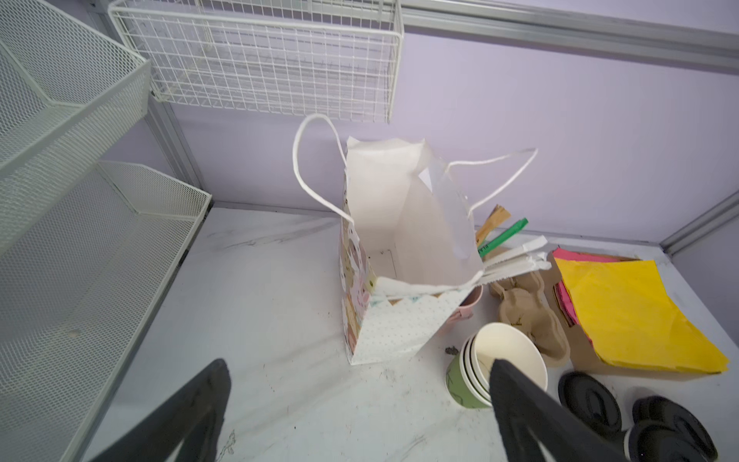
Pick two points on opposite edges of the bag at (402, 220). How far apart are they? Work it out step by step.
Physical size ≈ 31.2 cm
Endpoints: (379, 361), (415, 143)
Apparent size = √((415 - 379)² + (361 - 143)²) = 221 px
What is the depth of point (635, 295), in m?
0.513
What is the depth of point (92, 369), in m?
0.287
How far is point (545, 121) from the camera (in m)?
0.462
